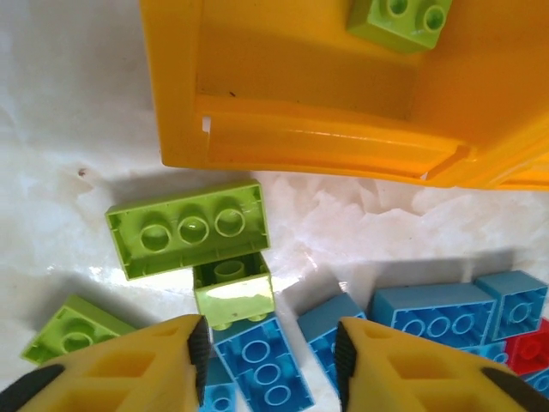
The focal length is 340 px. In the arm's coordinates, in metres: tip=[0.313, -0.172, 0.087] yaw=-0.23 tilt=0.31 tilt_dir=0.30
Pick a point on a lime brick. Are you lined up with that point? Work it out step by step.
Lime brick: at (187, 227)
Going straight down, the gripper lands at: (235, 246)
Gap right in the picture ≈ -0.020 m
Gap up in the picture ≈ 0.010 m
Picture right, in the arm's axes = (cos(yaw), sin(yaw)) = (cos(-0.23), sin(-0.23)) = (0.974, -0.228)
Picture up, in the arm's axes = (-sin(yaw), cos(yaw)) = (0.228, 0.974)
Move = gap right · picture right + gap up · picture up = -0.020 · (0.974, -0.228) + 0.010 · (0.228, 0.974) = (-0.017, 0.014) m
New position = tip + move = (0.313, -0.172) + (-0.017, 0.014) = (0.296, -0.158) m
Distance to move = √((-0.017)² + 0.014²) = 0.022 m
Lined up (within 0.02 m)? 0.022 ≥ 0.02, so no
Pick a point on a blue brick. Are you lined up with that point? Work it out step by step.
Blue brick: at (257, 365)
Going straight down, the gripper lands at: (235, 246)
Gap right in the picture ≈ 0.008 m
Gap up in the picture ≈ -0.061 m
Picture right, in the arm's axes = (cos(yaw), sin(yaw)) = (cos(-0.23), sin(-0.23)) = (0.974, -0.228)
Picture up, in the arm's axes = (-sin(yaw), cos(yaw)) = (0.228, 0.974)
Move = gap right · picture right + gap up · picture up = 0.008 · (0.974, -0.228) + (-0.061) · (0.228, 0.974) = (-0.006, -0.061) m
New position = tip + move = (0.313, -0.172) + (-0.006, -0.061) = (0.307, -0.233) m
Distance to move = √((-0.006)² + (-0.061)²) = 0.061 m
Lined up (within 0.02 m)? 0.061 ≥ 0.02, so no
